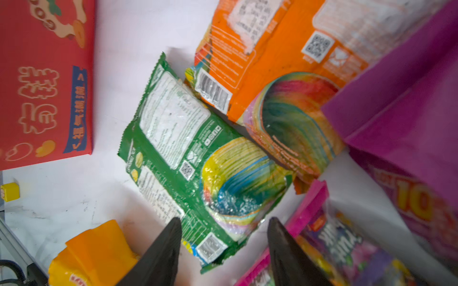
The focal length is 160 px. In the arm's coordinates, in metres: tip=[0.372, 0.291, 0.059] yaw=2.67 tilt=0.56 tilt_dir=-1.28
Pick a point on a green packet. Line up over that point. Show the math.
Green packet: at (207, 179)
Going straight down, the gripper lands at: (237, 209)
Offset right in the image ≈ -0.024 m
Offset up in the image ≈ 0.018 m
Image right, in the arm's axes = (cos(yaw), sin(yaw)) = (cos(2.67), sin(2.67)) = (-0.891, 0.454)
Image up, in the arm's axes = (-sin(yaw), cos(yaw)) = (-0.454, -0.891)
Move = offset right * image right + offset up * image up = -0.024 * (-0.891, 0.454) + 0.018 * (-0.454, -0.891) = (0.013, -0.027) m
Goal = tip + move = (0.372, 0.291) + (0.013, -0.027) = (0.385, 0.264) m
Length of the move = sqrt(0.013^2 + (-0.027)^2) = 0.030 m
Lined up before moving (within 0.02 m)? 0.030 >= 0.02, so no
